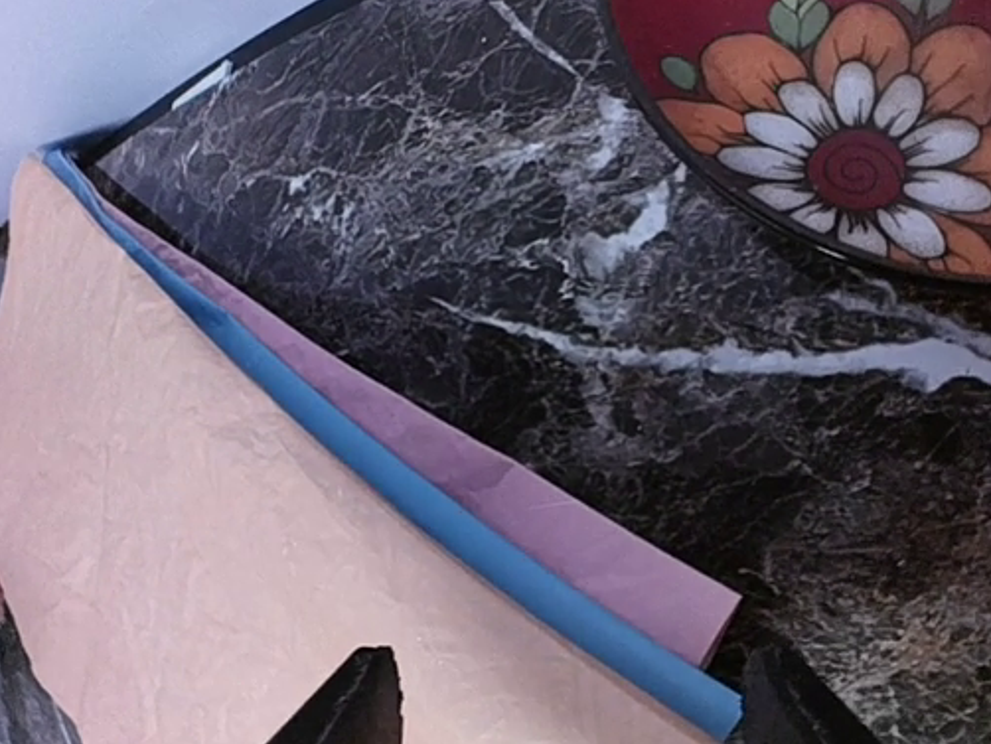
<question>To bring the flower at (867, 141) and the gripper together by moving only the gripper, which way should it go in the camera view: left or right?</question>
<answer>Right.</answer>
<question>Suppose two grippers wait at opposite side edges of the image. Which one, right or left, has the shorter reach to the flower at (867, 141)?</question>
<answer>Right.</answer>
